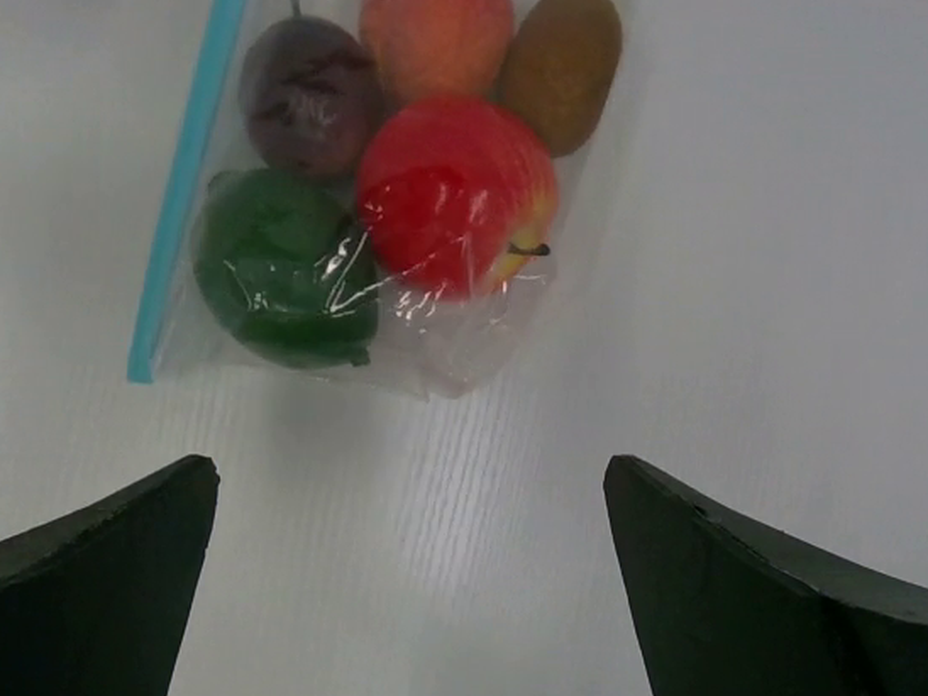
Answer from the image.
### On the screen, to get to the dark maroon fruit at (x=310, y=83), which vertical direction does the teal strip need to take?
Up

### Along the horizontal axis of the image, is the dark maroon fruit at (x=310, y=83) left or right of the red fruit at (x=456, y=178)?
Left

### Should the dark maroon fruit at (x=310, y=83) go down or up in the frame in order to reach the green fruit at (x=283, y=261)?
Down

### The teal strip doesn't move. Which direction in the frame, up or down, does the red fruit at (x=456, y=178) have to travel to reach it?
Down

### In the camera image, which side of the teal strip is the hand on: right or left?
Right

